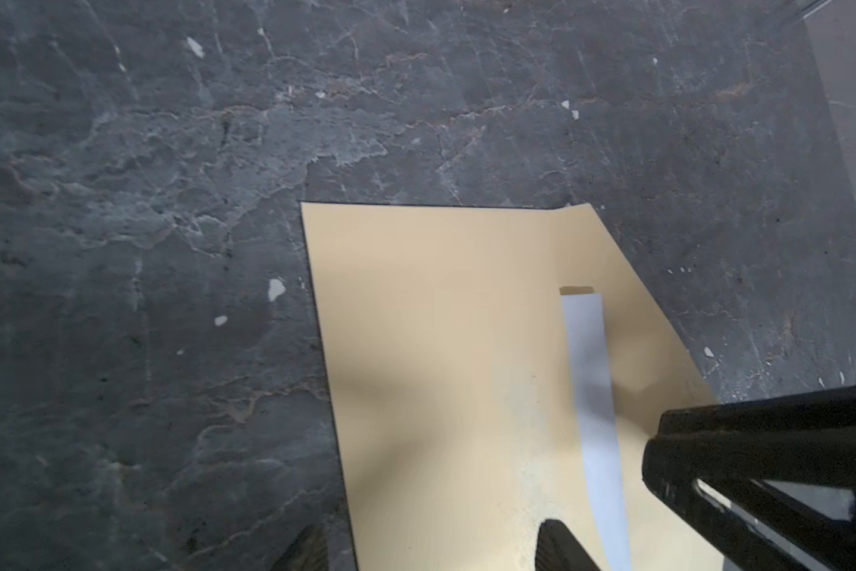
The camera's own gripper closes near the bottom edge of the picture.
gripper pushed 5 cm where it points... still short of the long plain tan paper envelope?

Yes

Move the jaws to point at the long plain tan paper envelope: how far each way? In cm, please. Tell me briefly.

Roughly 0 cm to the right and 4 cm up.

